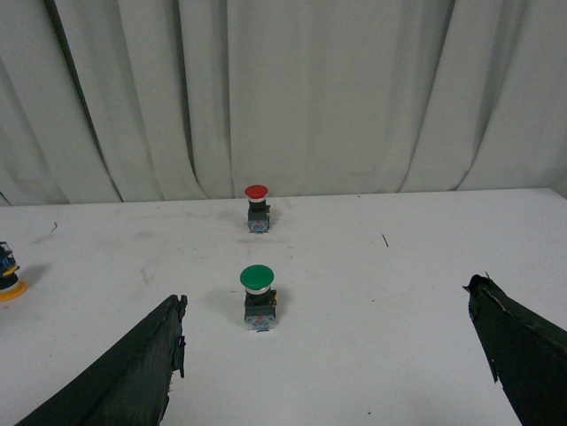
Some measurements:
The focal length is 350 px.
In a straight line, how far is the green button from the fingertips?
Approximately 30.3 cm.

